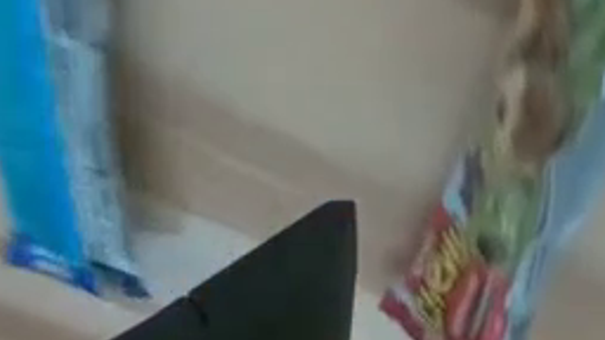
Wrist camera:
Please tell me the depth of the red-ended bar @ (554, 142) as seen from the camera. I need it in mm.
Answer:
177 mm
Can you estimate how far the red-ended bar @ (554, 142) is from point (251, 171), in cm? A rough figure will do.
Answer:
8 cm
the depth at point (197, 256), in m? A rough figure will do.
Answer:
0.24 m
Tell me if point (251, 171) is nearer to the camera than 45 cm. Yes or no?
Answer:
yes
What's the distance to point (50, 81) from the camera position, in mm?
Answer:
177 mm
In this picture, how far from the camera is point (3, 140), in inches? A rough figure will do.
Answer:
8 in
